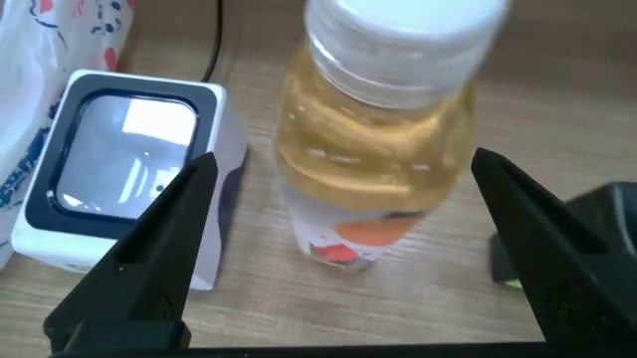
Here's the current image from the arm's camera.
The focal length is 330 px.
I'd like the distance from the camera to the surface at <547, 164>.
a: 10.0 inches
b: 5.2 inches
a: 10.0 inches

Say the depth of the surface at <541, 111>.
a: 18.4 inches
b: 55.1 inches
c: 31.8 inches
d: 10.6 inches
d: 10.6 inches

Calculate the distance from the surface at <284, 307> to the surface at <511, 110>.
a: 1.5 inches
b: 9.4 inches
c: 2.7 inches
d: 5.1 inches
b: 9.4 inches

